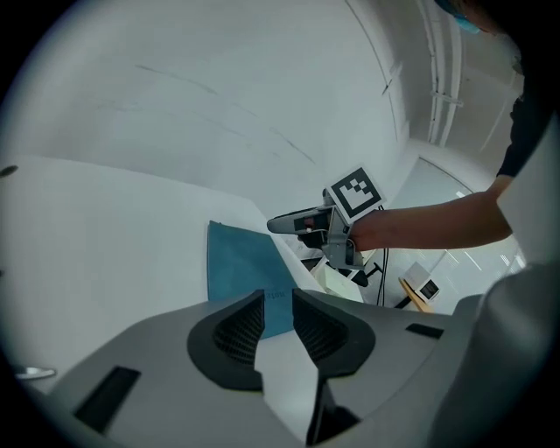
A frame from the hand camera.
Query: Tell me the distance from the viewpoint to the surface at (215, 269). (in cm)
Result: 17.9
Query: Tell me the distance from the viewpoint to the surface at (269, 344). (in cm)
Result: 12.5
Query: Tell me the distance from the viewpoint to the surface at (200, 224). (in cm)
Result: 24.3
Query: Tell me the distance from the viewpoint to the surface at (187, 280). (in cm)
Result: 14.2
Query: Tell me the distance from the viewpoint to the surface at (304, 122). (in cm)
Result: 60.3
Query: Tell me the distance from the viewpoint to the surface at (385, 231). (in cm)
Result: 17.1
